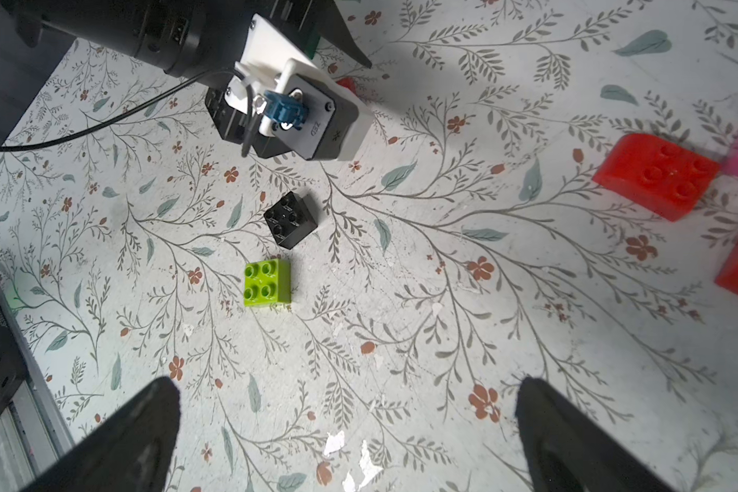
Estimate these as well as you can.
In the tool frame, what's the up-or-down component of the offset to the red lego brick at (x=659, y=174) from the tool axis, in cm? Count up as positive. 1.2
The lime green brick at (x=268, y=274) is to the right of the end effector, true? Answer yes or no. No
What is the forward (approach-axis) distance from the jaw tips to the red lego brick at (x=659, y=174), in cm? 12.1
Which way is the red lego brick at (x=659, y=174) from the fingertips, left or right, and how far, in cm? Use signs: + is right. 17.3
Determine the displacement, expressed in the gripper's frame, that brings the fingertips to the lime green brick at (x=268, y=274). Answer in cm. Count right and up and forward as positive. -6.7, -8.3, 15.8
